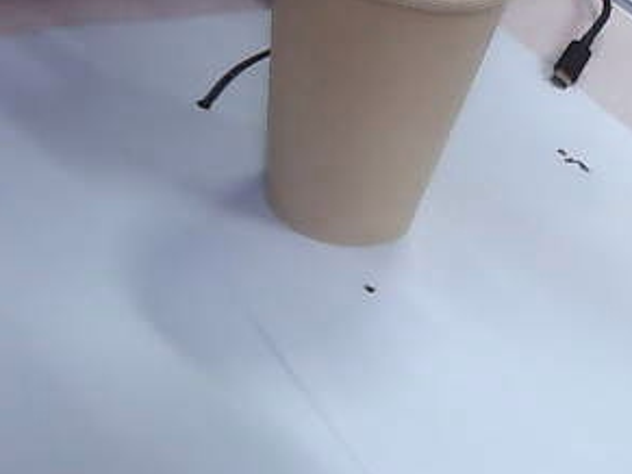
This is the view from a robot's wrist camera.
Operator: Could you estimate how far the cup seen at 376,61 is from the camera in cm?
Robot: 27.1 centimetres
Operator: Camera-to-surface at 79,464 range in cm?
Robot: 23.7 centimetres
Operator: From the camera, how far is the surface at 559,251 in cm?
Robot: 34.1 centimetres
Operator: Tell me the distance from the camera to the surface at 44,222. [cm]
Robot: 30.3 centimetres
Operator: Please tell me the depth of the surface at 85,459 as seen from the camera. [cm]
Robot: 23.8 centimetres
